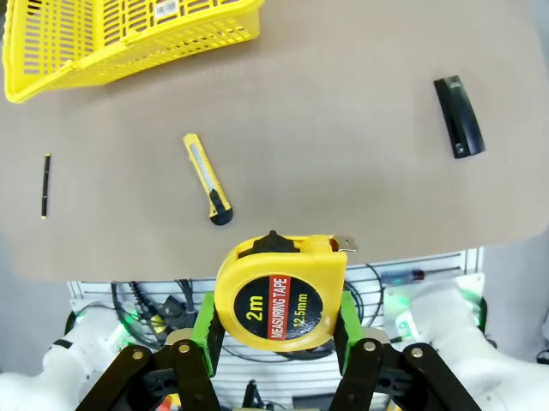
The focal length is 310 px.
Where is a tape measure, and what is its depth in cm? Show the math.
Location: (279, 286)
Edges: (216, 285), (341, 296)
Size in pixels = √((341 − 216)² + (296 − 285)²) = 125 px
Physical size ≈ 4.9 cm
Distance = focal length × physical size ÷ size in pixels = 310 × 4.9 ÷ 125 = 12.2 cm
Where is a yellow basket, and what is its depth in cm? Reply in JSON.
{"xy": [62, 43], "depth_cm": 34.3}
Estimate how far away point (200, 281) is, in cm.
66.6
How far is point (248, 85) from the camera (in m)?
0.419
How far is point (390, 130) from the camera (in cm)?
41.0
